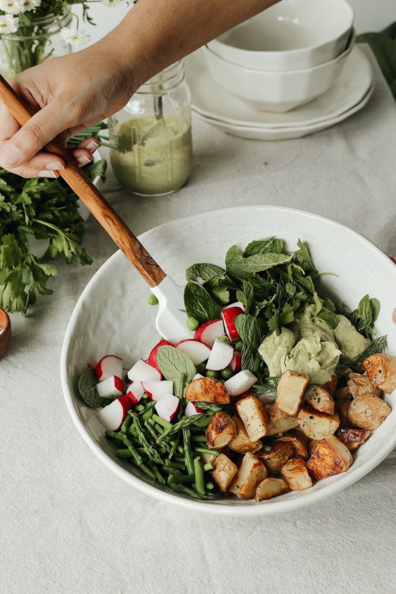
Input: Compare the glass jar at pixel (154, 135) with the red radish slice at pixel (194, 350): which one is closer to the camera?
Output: the red radish slice
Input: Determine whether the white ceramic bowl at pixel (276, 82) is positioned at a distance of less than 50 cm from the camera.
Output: no
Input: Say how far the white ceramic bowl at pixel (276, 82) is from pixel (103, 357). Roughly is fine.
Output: 38 cm
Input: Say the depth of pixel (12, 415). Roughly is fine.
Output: 77 cm
